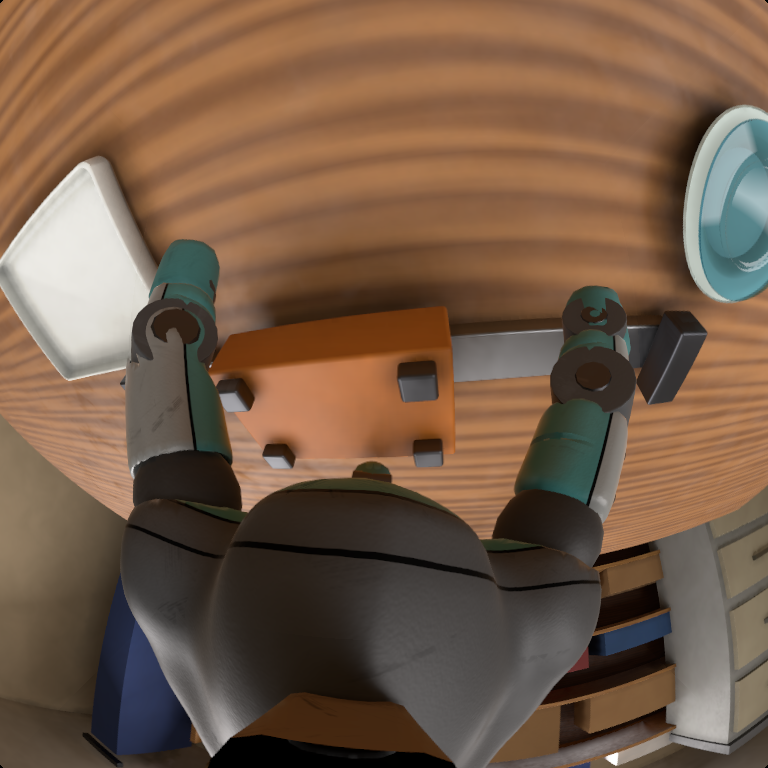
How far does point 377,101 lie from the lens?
3.77 inches

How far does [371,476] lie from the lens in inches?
6.49

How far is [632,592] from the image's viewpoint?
7.044ft

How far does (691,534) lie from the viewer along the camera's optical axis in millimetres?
1552

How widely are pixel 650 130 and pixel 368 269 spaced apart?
0.161 m

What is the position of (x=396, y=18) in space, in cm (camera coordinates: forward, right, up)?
(6.7, 0.5, 13.9)

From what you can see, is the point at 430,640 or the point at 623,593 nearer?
the point at 430,640

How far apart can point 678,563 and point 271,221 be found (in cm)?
332.6

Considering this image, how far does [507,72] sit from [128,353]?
0.971ft

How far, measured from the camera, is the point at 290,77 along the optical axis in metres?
0.087

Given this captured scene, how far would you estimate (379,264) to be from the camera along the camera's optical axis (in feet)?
0.500

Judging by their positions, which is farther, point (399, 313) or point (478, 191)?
point (399, 313)

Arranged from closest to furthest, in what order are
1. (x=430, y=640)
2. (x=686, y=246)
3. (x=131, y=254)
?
(x=430, y=640), (x=686, y=246), (x=131, y=254)

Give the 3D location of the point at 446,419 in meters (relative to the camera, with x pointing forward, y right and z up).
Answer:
(0.159, 0.031, -0.018)

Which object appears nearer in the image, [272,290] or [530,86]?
[530,86]

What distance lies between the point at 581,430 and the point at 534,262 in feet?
0.371

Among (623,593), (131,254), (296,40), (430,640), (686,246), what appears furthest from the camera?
(623,593)

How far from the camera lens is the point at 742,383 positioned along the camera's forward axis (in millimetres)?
178

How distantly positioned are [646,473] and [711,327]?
0.225 m

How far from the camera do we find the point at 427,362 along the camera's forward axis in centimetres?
12.9

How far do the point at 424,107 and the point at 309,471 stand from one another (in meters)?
0.306

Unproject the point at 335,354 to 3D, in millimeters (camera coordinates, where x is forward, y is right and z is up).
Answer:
(137, -21, 13)

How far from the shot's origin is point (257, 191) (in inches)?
4.95
